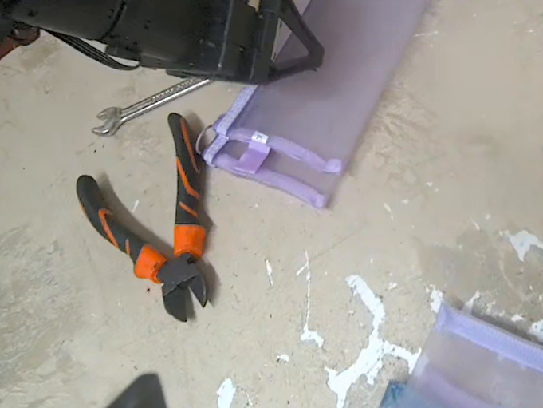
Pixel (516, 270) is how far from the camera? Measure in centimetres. roughly 31.0 centimetres
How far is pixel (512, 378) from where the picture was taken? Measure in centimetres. roughly 28.4 centimetres
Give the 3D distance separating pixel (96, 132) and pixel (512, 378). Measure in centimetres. roughly 38.4 centimetres
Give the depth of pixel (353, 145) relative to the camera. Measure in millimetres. roughly 394 millimetres
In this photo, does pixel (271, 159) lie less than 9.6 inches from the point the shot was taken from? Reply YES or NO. NO
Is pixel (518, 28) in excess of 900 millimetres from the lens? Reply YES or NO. NO
